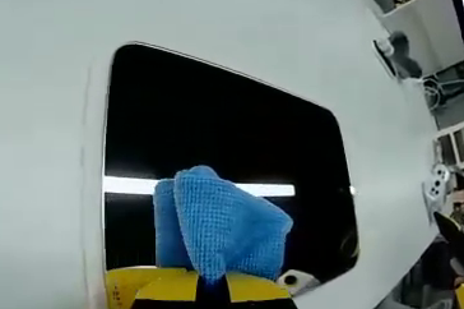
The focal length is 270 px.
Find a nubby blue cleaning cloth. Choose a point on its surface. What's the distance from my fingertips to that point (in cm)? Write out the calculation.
Where the fingertips would meet: pixel (202, 266), depth ~ 12.4 cm
Nubby blue cleaning cloth: pixel (216, 226), depth ~ 12.0 cm
Ahead = object depth - fingertip depth = 12.0 - 12.4 = -0.4 cm
Right of the fingertips ~ 0.6 cm
Down from the fingertips ~ -2.1 cm
Distance = sqrt(ahead**2 + right**2 + down**2) = sqrt((-0.4)**2 + 0.6**2 + (-2.1)**2) = 2.2 cm
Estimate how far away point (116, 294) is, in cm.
10.7
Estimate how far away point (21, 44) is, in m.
0.113
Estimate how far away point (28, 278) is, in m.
0.093
